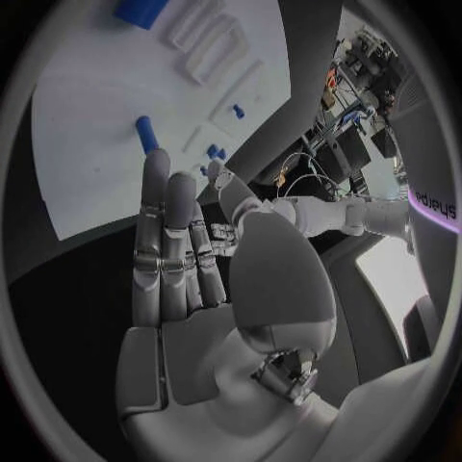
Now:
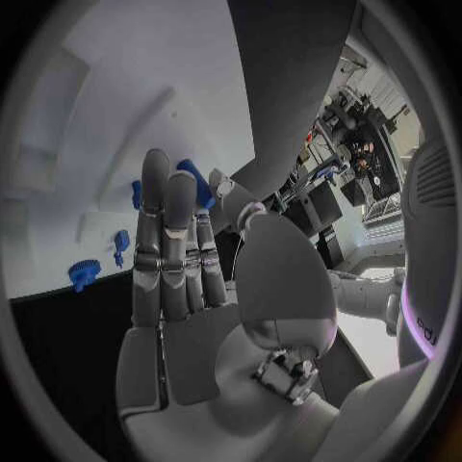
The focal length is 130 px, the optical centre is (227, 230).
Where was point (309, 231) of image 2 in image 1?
[340, 176]
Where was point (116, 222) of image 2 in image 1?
[211, 138]
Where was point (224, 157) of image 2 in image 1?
[274, 97]
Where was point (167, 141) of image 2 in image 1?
[252, 85]
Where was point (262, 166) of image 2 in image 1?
[294, 105]
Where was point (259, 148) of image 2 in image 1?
[293, 92]
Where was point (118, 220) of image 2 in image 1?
[212, 136]
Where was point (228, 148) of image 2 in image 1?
[277, 91]
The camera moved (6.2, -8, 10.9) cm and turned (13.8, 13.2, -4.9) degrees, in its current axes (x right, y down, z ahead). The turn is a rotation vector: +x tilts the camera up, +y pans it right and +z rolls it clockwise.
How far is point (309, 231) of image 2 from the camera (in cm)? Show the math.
Match in image 1: (340, 176)
Lens distortion: too large to triangulate
Estimated depth ~ 104.0 cm
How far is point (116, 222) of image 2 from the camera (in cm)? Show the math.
Match in image 1: (211, 138)
Lens distortion: too large to triangulate
Estimated depth ~ 12.4 cm
